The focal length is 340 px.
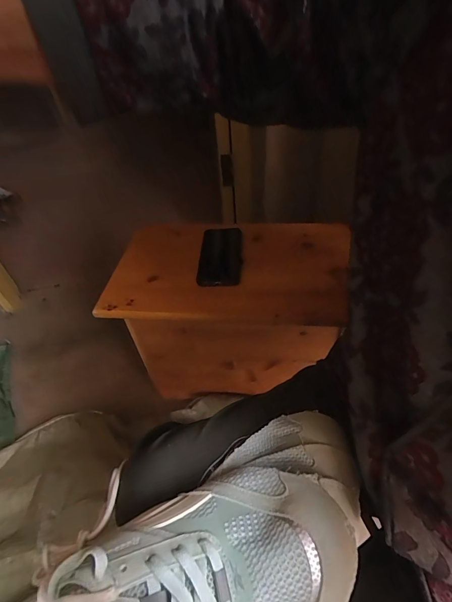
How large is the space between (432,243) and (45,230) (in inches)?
65.75

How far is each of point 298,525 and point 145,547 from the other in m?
0.101

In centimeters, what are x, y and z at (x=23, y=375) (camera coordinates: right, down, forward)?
(-54.2, 20.1, 91.1)

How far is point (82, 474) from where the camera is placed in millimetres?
743

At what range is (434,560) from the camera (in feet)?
0.797

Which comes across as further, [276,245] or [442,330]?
[276,245]

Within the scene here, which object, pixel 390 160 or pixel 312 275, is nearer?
pixel 390 160

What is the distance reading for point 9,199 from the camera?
4.429ft

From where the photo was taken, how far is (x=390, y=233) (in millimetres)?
241

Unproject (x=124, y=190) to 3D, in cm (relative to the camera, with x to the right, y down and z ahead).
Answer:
(-47.4, -51.7, 159.1)

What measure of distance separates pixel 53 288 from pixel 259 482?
110.9 cm

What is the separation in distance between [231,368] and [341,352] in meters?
0.379

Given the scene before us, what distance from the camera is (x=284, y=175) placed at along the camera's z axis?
83.5 cm

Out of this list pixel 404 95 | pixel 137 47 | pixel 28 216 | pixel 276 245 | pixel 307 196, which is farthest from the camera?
pixel 28 216

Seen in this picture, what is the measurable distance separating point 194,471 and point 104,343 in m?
0.749

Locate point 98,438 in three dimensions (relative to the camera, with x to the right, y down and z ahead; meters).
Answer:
(-0.294, 0.316, 0.779)

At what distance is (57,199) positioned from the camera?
1530 millimetres

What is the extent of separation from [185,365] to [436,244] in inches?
24.98

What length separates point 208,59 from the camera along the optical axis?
0.972 feet

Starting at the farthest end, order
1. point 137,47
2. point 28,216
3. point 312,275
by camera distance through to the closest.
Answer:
point 28,216, point 312,275, point 137,47

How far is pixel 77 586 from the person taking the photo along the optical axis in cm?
20.6

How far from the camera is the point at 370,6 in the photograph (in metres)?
0.207

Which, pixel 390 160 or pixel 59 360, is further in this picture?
pixel 59 360
